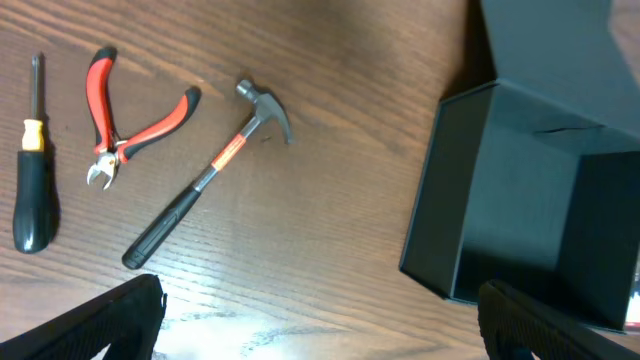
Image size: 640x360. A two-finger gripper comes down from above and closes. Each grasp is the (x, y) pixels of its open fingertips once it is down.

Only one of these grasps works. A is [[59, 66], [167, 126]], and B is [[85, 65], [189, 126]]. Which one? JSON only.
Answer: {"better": "B", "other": "finger_hits_object"}

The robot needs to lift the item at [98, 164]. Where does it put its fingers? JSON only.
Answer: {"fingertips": [[87, 121], [194, 78]]}

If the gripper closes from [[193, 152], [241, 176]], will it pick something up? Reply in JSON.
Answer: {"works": true}

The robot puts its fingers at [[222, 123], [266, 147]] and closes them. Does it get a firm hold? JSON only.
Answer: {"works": true}

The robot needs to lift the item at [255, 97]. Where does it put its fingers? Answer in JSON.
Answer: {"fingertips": [[199, 152], [235, 177]]}

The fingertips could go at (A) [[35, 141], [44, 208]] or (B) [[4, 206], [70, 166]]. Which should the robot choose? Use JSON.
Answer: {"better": "B", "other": "too_narrow"}

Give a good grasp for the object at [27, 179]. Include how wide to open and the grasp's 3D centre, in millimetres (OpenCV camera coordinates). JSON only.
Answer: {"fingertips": [[6, 186], [69, 186]], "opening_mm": 40, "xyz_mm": [-219, 4, 248]}

